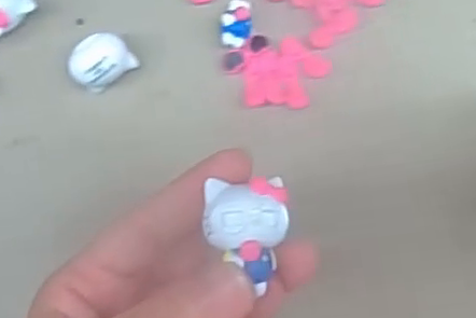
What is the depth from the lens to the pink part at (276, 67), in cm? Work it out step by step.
Edges: (223, 65), (330, 70)
Real size across the line of sight ≈ 4.8 cm
Size in pixels = √((330 − 223)² + (70 − 65)²) = 107 px
Focal length ≈ 700 px
Depth = focal length × real size ÷ size in pixels = 700 × 4.8 ÷ 107 = 31.4 cm
